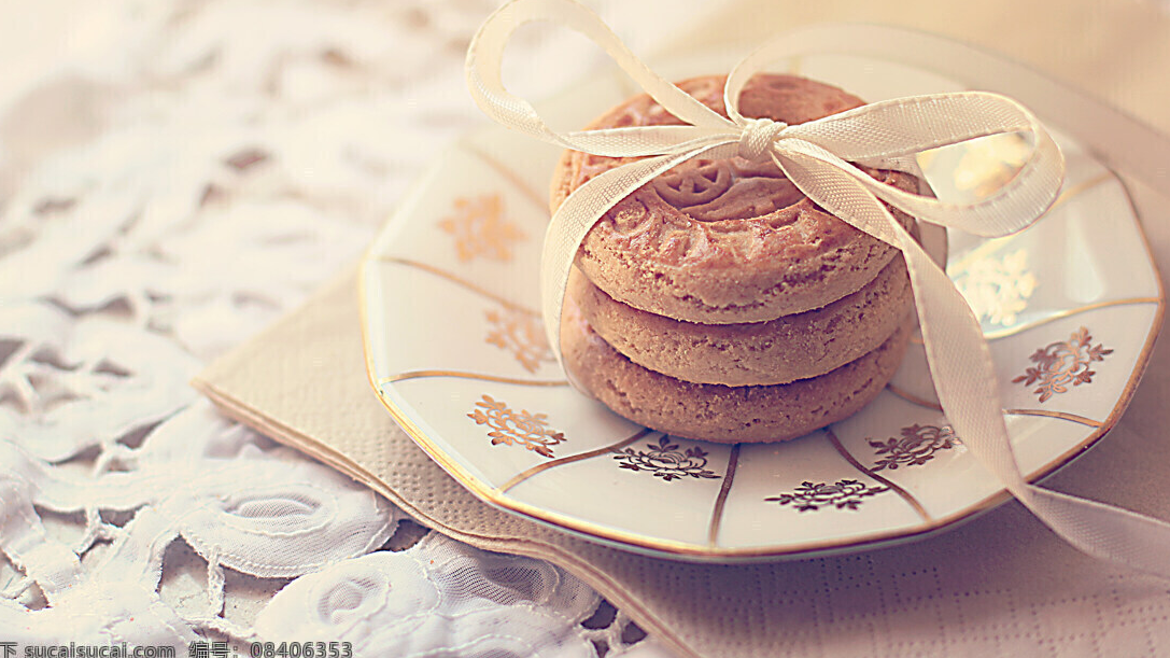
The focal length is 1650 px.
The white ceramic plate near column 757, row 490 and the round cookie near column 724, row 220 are 5 cm apart.
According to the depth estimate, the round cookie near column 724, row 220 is 29 cm from the camera.
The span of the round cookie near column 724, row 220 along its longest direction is 6 cm.
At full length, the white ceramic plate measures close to 14 cm.
